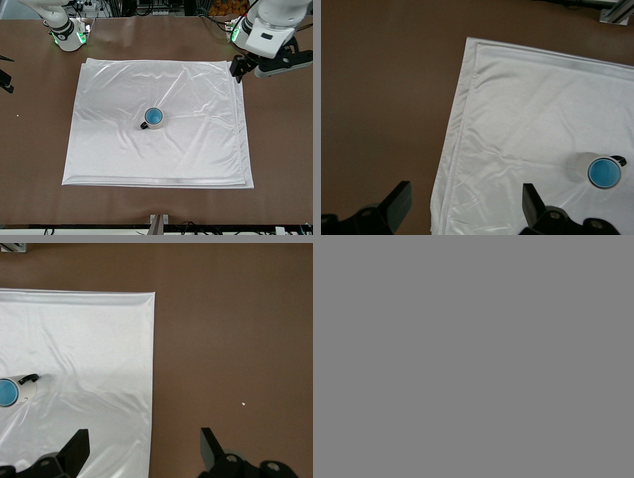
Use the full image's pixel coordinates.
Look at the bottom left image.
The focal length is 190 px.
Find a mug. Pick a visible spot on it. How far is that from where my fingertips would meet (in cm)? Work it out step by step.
Where the fingertips would meet: pixel (145, 430), depth ≈ 16.4 cm
Mug: pixel (25, 389), depth ≈ 58.7 cm
Forward = object depth - fingertip depth = 58.7 - 16.4 = 42.3 cm
Right of the fingertips ≈ -40.3 cm
Down from the fingertips ≈ 2.8 cm
Straight-line distance = √(forward² + right² + down²) = √(42.3² + (-40.3)² + 2.8²) = 58.5 cm
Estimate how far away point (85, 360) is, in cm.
63.6
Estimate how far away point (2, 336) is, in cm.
63.8
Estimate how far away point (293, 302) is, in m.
0.599
